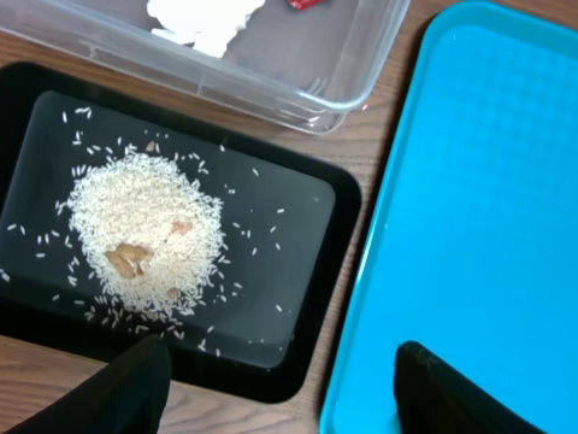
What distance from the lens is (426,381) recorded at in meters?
0.076

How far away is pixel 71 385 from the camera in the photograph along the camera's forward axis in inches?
12.26

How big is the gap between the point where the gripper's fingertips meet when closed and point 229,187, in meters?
0.231

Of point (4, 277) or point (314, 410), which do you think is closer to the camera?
point (4, 277)

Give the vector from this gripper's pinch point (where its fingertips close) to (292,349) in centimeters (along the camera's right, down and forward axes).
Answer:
(0.5, 7.6, 23.1)

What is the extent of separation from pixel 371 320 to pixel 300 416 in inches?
4.09

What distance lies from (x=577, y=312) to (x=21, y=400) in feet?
1.604

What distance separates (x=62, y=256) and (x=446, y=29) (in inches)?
14.22

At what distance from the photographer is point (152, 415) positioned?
0.084m

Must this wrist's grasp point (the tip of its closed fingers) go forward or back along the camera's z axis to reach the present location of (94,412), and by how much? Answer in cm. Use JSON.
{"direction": "back", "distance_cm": 3.6}

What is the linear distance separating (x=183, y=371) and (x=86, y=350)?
7.6cm

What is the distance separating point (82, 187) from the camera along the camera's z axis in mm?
300

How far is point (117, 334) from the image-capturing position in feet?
1.016

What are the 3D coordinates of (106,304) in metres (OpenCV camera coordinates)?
(-0.145, 0.070, 0.308)

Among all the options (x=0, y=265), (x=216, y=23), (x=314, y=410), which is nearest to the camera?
(x=216, y=23)

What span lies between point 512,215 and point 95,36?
0.372 metres

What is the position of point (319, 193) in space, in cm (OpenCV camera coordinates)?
(2.5, -1.9, 32.3)

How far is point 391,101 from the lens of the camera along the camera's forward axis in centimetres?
33.0

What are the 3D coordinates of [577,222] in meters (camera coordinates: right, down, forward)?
(0.263, 0.005, 0.356)

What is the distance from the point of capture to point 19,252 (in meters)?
0.298

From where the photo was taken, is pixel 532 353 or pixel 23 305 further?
pixel 532 353

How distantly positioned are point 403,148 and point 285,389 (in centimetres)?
21.8

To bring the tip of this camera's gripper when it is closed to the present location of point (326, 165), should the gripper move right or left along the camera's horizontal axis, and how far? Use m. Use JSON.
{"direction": "right", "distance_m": 0.031}

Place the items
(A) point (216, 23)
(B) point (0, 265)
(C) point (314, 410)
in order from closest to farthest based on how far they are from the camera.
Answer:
1. (A) point (216, 23)
2. (B) point (0, 265)
3. (C) point (314, 410)

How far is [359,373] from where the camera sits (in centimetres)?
33.9

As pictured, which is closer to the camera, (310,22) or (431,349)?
(310,22)

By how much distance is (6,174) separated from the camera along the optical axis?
11.39 inches
